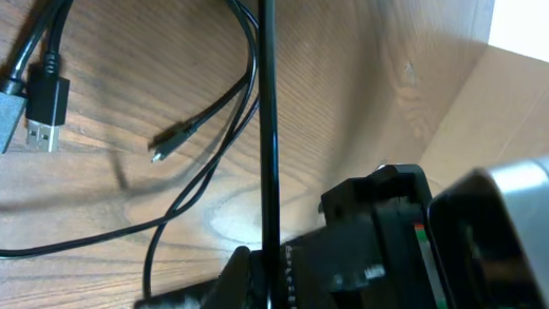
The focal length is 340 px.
Input: how far is it the spot at column 150, row 126 to the small plug at column 166, row 149
Give it in centimetres.
Output: about 2.1 centimetres
Input: How far would I have to move to get from the spot at column 219, row 203 to the spot at column 220, row 43 in a straight line? Give it in centimetres.
Output: about 14.4 centimetres
Input: If I drew a straight line from the spot at column 386, row 110 to the spot at column 58, row 266, how long would it be? Give it in centimetres.
Output: about 48.4 centimetres
Input: Distance, the spot at column 150, row 255 to the spot at column 190, row 3? Give it in centimetres.
Output: about 18.8 centimetres
Input: I need the depth offset of the spot at column 219, row 203 relative to the spot at column 220, row 43, please. Give it in centimetres.
Output: about 8.8 centimetres
Input: In this picture, how far from the camera is the spot at column 386, row 110? Give it in centimetres.
Output: about 55.0 centimetres
